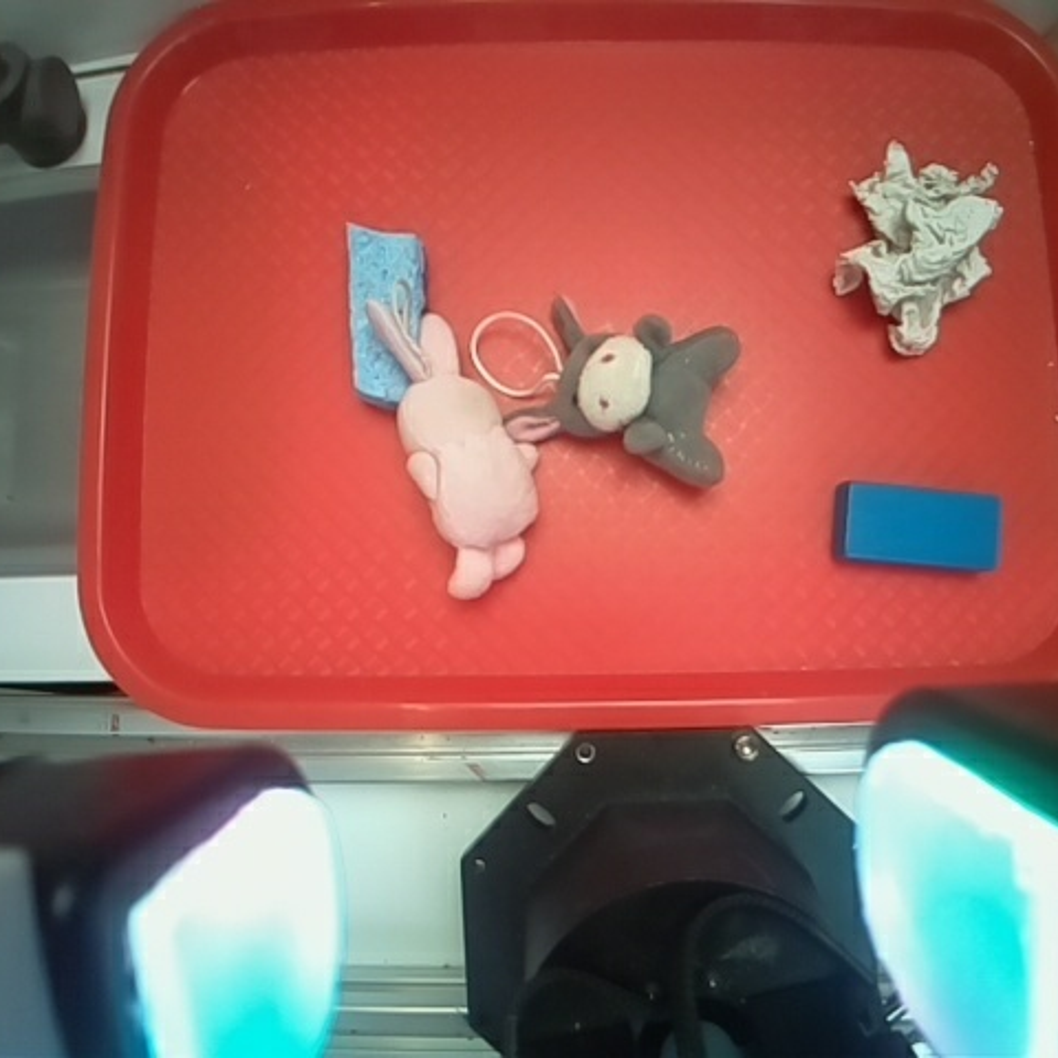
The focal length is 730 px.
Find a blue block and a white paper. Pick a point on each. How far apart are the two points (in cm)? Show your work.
Blue block: at (915, 525), depth ≈ 27.9 cm
White paper: at (915, 241), depth ≈ 26.9 cm
Gap across the image ≈ 10.7 cm
Depth gap = 27.9 − 26.9 = 1.0 cm
Total distance = √(gap across the image² + depth gap²) = √(10.7² + 1.0²) = 10.7 cm
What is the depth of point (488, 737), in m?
0.28
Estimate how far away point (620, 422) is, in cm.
26.3
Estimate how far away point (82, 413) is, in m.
0.27
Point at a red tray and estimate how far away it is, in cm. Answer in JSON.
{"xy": [137, 554], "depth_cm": 28.3}
